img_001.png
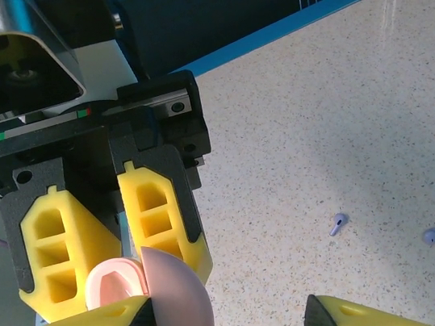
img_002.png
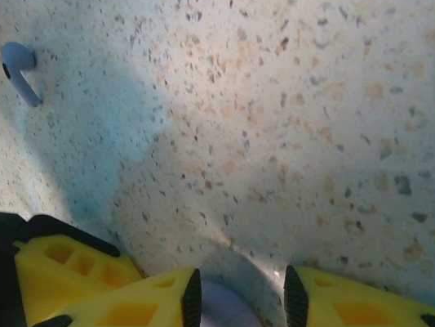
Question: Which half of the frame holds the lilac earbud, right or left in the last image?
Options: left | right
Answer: left

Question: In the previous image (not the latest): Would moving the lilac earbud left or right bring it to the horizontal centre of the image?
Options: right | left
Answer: left

